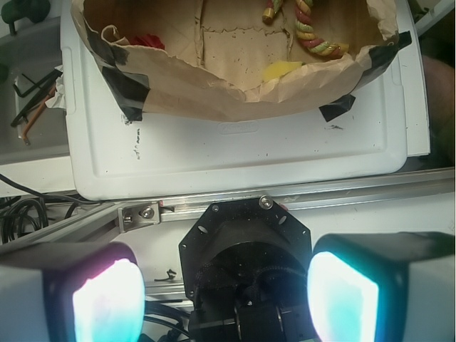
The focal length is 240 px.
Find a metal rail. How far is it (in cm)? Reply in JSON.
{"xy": [191, 209], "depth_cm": 27.8}
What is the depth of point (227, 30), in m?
0.28
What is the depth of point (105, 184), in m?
0.28
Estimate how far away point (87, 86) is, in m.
0.29
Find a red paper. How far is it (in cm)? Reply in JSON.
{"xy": [145, 40], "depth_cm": 27.3}
